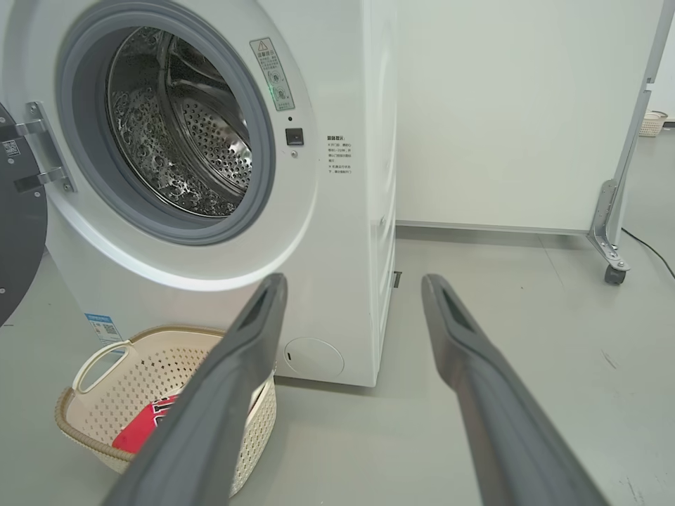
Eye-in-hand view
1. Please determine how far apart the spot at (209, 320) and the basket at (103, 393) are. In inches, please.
7.5 inches
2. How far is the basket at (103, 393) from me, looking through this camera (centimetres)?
51.4 centimetres
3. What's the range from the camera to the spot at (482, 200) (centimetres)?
98.0 centimetres
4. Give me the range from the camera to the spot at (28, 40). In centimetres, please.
43.7 centimetres
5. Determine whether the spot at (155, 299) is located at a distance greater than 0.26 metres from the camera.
yes
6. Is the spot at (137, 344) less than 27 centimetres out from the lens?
no
